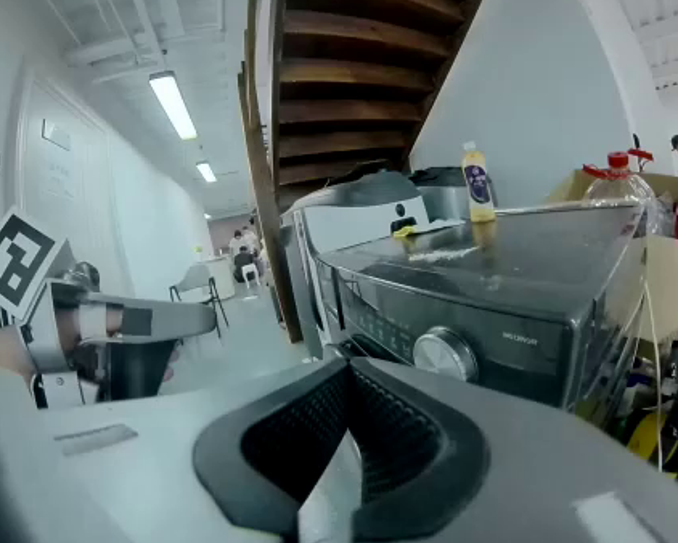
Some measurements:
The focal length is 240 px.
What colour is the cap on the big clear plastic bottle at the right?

Red

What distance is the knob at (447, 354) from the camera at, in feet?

about 0.6 feet

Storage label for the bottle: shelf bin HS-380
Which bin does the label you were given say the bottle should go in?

Bin HS-380

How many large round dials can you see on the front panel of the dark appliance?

There is one large round dial.

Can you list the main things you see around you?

Staircase, dark appliance, bottles, chair, ceiling lights, people in the background

